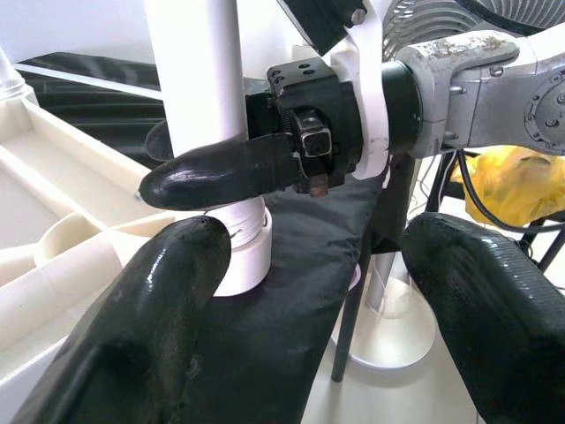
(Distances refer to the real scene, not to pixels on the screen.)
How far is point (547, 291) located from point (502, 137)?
13.4 cm

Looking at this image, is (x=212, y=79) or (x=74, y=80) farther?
(x=74, y=80)

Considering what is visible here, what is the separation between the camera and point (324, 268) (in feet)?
0.868

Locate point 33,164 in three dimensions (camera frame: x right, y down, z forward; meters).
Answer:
(-0.233, -0.044, 0.321)

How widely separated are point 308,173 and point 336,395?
83.1 centimetres

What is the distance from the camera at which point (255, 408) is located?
191 mm

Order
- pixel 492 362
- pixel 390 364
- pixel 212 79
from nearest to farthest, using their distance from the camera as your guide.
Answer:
pixel 492 362 < pixel 212 79 < pixel 390 364

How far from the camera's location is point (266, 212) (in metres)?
0.242

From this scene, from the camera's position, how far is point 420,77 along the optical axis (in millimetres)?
152

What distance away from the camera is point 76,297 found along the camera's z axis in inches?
7.99

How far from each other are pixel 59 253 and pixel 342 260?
19.8cm

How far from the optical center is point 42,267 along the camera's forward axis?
0.203m

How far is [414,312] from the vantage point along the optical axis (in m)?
0.942

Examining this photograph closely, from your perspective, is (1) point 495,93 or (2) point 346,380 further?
(2) point 346,380

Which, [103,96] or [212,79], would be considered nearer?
[212,79]

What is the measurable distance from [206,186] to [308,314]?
12.9 centimetres

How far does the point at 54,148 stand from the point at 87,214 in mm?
135

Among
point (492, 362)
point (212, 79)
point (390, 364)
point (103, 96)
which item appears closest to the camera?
point (492, 362)

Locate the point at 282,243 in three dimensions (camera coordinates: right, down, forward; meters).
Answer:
(-0.002, 0.026, 0.285)

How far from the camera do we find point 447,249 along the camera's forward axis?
0.257 feet

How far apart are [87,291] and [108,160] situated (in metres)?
0.135

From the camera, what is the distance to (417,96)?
155 millimetres

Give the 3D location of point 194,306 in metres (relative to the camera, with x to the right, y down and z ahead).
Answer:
(-0.019, 0.020, 0.072)
